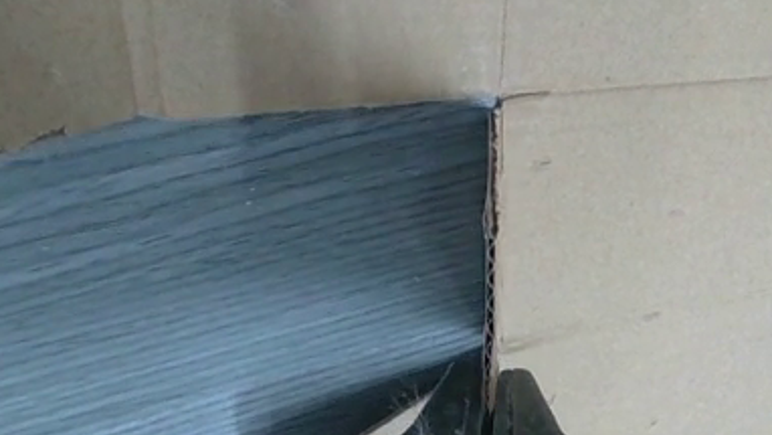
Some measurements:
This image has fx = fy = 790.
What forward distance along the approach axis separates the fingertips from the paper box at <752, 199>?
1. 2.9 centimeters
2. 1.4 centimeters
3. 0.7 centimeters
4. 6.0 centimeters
4.

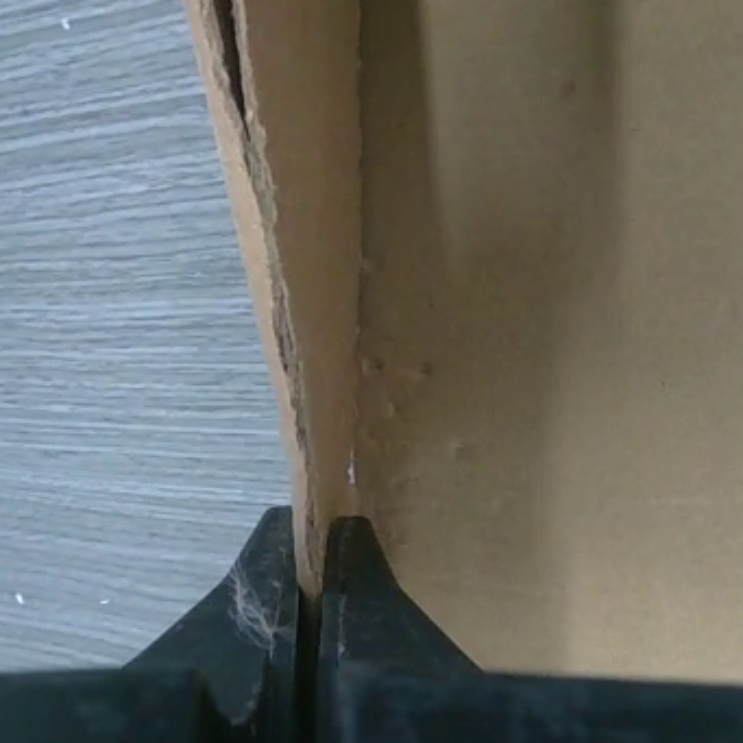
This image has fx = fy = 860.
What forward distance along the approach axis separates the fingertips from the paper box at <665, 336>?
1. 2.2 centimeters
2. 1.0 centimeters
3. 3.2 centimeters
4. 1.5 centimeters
3.

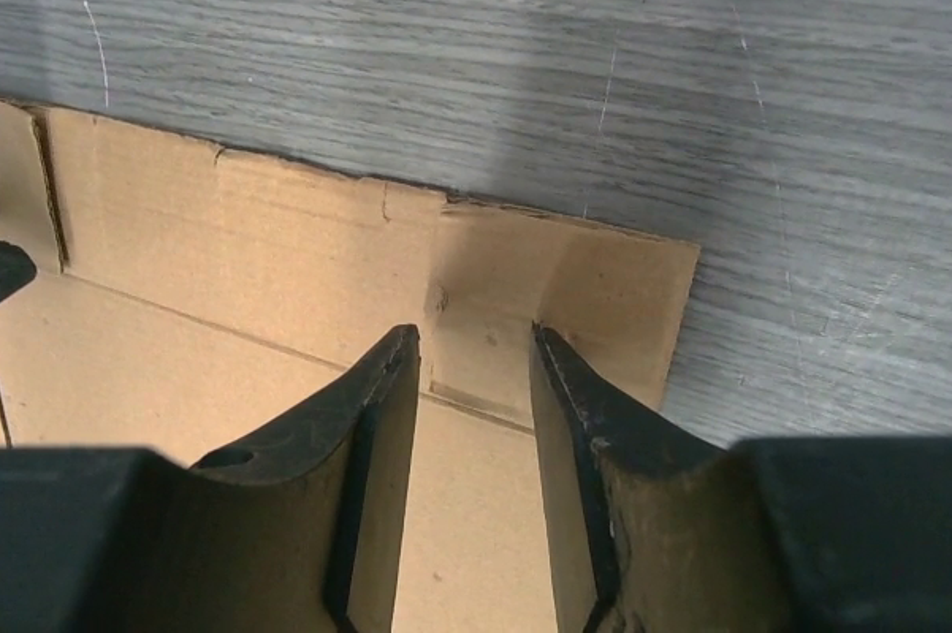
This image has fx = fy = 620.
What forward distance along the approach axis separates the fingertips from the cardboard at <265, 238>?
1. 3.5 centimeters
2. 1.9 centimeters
1.

